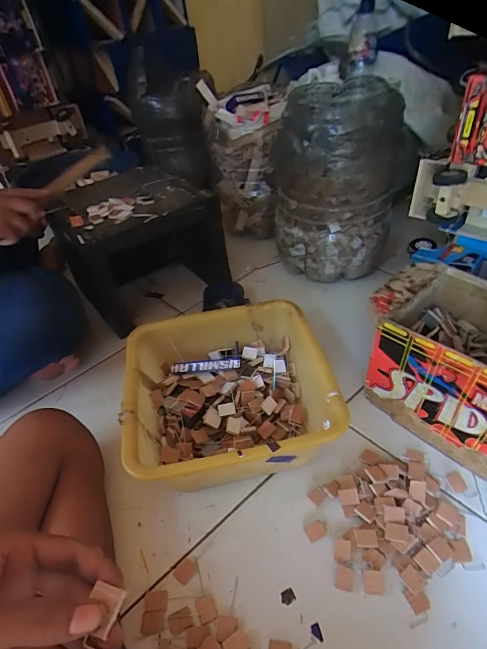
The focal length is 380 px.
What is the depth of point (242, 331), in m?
0.483
